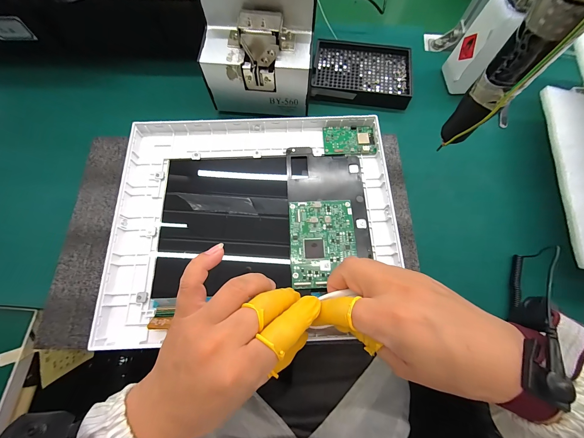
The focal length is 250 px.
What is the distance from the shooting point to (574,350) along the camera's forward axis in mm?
148

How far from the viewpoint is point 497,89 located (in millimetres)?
193

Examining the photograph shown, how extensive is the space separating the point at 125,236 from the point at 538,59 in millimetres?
391

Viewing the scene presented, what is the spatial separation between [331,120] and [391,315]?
241mm

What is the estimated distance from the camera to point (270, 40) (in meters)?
0.258

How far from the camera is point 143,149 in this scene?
316mm

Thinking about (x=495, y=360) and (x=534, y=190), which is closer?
(x=495, y=360)

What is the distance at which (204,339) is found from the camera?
0.164m

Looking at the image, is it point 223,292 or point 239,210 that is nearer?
point 223,292

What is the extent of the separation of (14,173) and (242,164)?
0.632m

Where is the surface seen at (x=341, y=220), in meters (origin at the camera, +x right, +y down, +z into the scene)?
(0.054, 0.002, 0.273)

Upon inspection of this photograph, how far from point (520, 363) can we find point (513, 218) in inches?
7.89

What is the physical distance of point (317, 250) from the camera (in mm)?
262

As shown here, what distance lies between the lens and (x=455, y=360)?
0.499 ft

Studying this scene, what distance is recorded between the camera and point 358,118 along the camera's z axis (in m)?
0.313

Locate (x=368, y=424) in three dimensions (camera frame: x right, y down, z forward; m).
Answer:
(0.108, 0.293, 0.353)

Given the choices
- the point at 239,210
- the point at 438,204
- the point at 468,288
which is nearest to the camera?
the point at 468,288

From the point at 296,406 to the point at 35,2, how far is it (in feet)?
2.088

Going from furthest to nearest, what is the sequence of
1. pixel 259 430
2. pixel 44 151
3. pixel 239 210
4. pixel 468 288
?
1. pixel 239 210
2. pixel 44 151
3. pixel 259 430
4. pixel 468 288

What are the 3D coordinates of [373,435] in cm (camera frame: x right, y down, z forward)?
(11.4, 30.3, 34.7)

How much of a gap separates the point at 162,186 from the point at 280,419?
0.376 m

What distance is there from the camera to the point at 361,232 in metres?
0.275

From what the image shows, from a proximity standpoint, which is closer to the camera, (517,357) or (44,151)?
(517,357)
